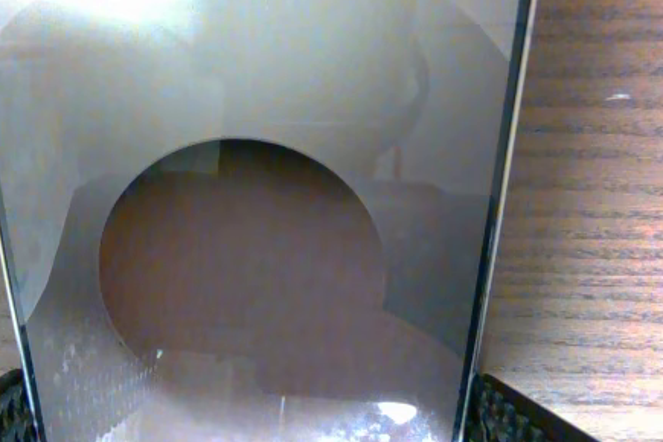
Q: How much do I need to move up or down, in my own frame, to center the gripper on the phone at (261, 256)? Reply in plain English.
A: In the gripper's frame, the phone at (261, 256) sits relative to its pointing line, up or down, at 32 mm up.
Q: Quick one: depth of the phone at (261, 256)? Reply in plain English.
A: The phone at (261, 256) sits 81 mm from the camera.
